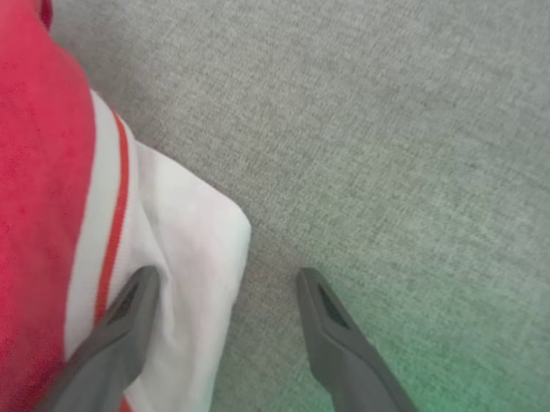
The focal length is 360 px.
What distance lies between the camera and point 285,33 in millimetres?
128

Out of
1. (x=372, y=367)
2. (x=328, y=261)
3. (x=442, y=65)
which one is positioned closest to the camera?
(x=372, y=367)

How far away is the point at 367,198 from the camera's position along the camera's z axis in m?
0.108

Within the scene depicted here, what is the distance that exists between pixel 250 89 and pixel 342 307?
7.5 centimetres

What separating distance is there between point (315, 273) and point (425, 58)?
8.0cm

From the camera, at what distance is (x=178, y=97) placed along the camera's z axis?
0.393 feet

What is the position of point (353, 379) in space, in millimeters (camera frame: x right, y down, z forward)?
(15, 34, 73)

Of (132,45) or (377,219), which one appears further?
(132,45)

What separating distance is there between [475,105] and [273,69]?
0.063 meters

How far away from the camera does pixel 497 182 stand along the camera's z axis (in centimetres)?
11.0

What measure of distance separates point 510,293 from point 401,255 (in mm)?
28

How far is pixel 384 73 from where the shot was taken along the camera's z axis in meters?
0.123

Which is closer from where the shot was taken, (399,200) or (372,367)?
(372,367)

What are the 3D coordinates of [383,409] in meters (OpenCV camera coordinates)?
(0.020, 0.037, 0.067)

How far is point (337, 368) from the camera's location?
3.12 inches

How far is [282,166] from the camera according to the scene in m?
0.112

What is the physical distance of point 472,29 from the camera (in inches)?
5.11
